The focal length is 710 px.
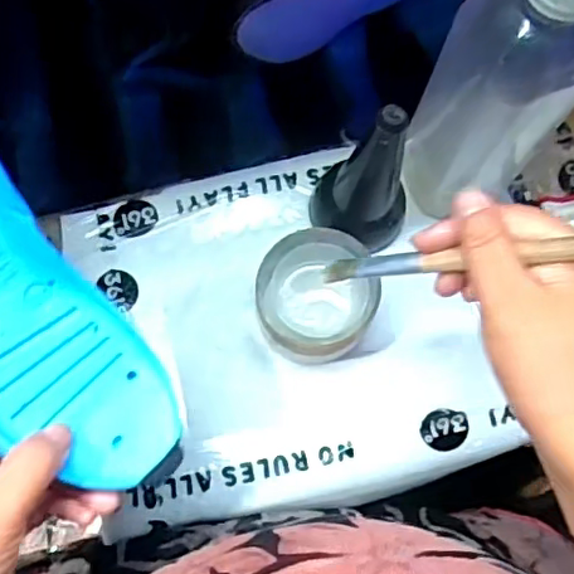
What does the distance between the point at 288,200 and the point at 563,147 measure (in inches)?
8.71

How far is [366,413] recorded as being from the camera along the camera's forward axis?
1.629ft

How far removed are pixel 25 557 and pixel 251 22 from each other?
42.3cm

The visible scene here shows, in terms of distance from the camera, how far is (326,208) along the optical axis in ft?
1.701

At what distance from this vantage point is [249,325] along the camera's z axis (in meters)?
0.513

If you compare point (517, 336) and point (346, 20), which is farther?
point (346, 20)

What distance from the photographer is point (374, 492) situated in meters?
0.485

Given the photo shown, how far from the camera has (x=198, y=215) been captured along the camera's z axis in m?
0.534

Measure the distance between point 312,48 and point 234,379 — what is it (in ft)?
0.993

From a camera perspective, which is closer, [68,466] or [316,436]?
[68,466]

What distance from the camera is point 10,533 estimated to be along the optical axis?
0.302 metres

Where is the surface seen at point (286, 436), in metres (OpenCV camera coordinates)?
(-0.001, 0.103, 0.487)

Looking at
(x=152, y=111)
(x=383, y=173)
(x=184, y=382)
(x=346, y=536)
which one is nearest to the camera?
(x=346, y=536)

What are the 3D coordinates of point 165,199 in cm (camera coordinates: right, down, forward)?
(-9.3, -6.7, 53.8)

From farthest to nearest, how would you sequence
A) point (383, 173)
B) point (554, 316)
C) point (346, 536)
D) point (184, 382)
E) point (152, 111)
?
point (152, 111) > point (184, 382) > point (383, 173) > point (346, 536) > point (554, 316)

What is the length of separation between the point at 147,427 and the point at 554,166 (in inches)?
14.99

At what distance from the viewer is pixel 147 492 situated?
1.551 feet

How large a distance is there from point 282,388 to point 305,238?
0.107m

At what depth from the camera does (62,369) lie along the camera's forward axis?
0.350 meters

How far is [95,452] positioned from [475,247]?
0.677 feet

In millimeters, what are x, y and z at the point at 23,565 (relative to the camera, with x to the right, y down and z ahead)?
(-177, 187, 463)

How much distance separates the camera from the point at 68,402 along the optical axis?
13.67 inches

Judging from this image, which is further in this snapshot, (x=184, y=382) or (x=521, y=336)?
(x=184, y=382)
